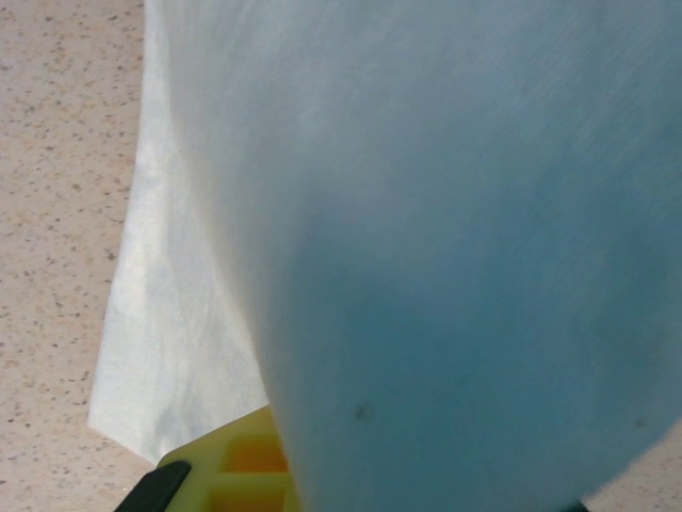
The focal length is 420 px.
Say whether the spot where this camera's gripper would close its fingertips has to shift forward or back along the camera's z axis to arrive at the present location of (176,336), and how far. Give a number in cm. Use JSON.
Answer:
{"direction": "forward", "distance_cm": 13.5}

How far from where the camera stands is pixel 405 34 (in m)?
0.207

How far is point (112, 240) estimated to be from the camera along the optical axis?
9.04 inches

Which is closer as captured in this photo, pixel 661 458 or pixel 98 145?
pixel 98 145

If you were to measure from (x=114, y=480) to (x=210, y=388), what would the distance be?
0.251 ft

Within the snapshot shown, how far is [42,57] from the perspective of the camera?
223 millimetres

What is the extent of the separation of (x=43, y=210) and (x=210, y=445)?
0.217 m

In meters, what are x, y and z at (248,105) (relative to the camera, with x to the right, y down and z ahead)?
(-0.047, -0.078, 0.210)

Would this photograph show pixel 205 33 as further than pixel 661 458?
No

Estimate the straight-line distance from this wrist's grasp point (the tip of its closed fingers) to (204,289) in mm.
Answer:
149

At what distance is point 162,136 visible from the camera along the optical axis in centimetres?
22.9

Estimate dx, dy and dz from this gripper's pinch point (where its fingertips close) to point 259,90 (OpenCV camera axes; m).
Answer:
(-0.043, -0.120, 0.117)

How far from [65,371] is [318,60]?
0.696 ft

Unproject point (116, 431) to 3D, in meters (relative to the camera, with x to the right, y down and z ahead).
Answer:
(-0.125, 0.095, 0.229)

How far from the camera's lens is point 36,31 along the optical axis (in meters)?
0.223

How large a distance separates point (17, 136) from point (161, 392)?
6.21 inches

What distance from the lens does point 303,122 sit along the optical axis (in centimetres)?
20.5

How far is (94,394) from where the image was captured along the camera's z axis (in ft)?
0.744

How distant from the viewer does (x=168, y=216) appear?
22.8 cm

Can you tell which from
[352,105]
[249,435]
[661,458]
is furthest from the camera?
[661,458]

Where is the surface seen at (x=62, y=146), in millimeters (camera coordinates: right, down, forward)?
(-153, -62, 225)

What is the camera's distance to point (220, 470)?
6.0 cm

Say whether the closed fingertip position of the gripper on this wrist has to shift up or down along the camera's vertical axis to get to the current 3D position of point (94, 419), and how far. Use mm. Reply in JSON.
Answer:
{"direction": "down", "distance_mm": 53}

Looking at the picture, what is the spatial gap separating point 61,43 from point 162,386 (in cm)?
19.6

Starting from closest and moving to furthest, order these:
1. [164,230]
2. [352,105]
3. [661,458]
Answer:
1. [352,105]
2. [164,230]
3. [661,458]

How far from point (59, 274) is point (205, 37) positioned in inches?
5.88

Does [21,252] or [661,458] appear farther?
[661,458]
